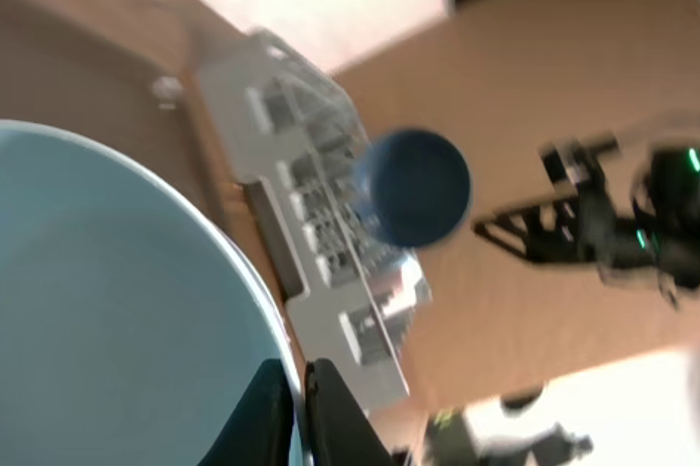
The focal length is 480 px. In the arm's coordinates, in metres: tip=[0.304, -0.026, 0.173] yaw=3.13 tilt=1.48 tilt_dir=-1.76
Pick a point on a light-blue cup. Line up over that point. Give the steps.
Light-blue cup: at (52, 330)
Going straight down, the gripper lands at: (23, 464)
Offset right in the image: about -0.017 m, after correcting for the viewing angle (in raw pixels, the point is right of the landing spot)
Offset up in the image: about 0.024 m
Image right, in the arm's axes = (cos(yaw), sin(yaw)) = (cos(3.13), sin(3.13)) = (-1.000, 0.012)
Image up, in the arm's axes = (-sin(yaw), cos(yaw)) = (-0.012, -1.000)
Move = offset right * image right + offset up * image up = -0.017 * (-1.000, 0.012) + 0.024 * (-0.012, -1.000) = (0.017, -0.024) m
Goal = tip + move = (0.304, -0.026) + (0.017, -0.024) = (0.321, -0.050) m
Length of the move = sqrt(0.017^2 + (-0.024)^2) = 0.029 m
Already lined up (within 0.02 m)? 0.029 >= 0.02, so no
